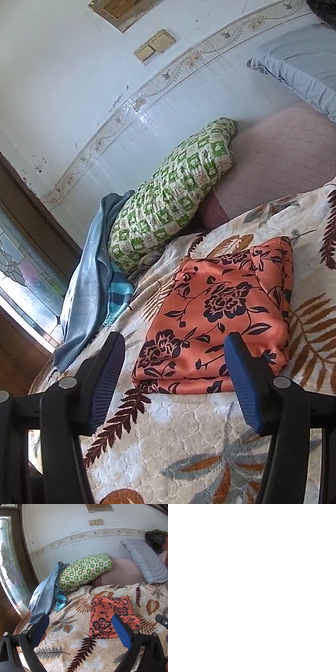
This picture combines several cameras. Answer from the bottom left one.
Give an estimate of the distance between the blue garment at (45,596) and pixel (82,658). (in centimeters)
From the blue garment at (45,596) to pixel (82,658) it is 51.7 centimetres.
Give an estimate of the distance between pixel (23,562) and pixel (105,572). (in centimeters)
From pixel (23,562) to pixel (105,572) it is 109.0 centimetres.
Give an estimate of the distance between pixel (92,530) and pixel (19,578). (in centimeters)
From pixel (92,530) to pixel (19,578) it is 110.3 centimetres.
